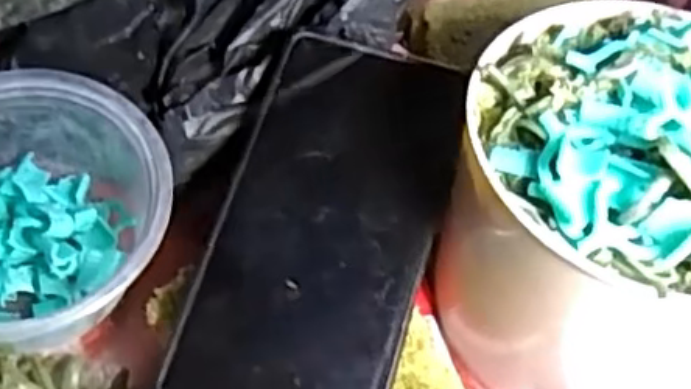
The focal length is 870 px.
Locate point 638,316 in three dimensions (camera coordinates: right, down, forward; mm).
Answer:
(108, 45, 355)

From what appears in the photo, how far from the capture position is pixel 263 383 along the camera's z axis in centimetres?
29.8

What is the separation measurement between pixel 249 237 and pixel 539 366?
12.3 cm

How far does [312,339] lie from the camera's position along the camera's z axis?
306 millimetres

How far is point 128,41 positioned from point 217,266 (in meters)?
0.136

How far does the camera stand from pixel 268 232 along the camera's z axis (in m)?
0.319

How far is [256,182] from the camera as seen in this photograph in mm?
328

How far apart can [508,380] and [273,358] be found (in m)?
0.107

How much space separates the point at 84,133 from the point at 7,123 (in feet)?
0.109

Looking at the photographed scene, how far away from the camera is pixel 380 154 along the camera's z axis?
0.337 m

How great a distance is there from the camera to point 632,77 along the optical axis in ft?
0.924

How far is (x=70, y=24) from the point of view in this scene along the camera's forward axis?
404 mm

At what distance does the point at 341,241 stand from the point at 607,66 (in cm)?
10.6

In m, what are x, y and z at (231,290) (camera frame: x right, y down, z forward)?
(-0.041, 0.034, 0.310)

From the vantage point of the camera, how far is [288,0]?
381 millimetres

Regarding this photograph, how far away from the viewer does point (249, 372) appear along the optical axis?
0.299 m

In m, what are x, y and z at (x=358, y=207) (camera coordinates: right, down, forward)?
(0.004, 0.005, 0.325)
